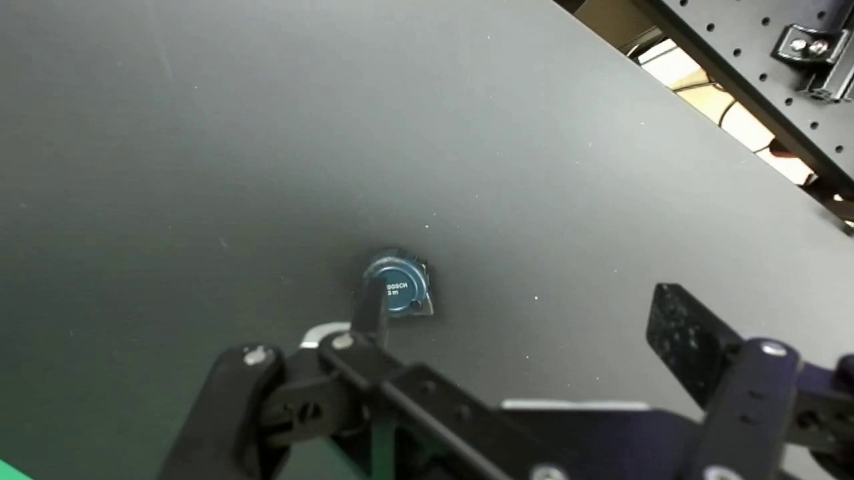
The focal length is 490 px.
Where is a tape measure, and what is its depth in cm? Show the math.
Location: (405, 287)
Edges: (393, 249), (400, 316)
Size in the image = sqrt((400 - 393)**2 + (316 - 249)**2) = 67 px
Real size ~ 6.0 cm
Distance = focal length * real size / size in the image = 490 * 6.0 / 67 = 43.9 cm
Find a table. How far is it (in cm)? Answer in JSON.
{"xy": [534, 167], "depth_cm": 43.4}
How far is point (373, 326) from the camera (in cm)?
12.6
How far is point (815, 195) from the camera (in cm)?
44.6
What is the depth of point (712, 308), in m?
0.452
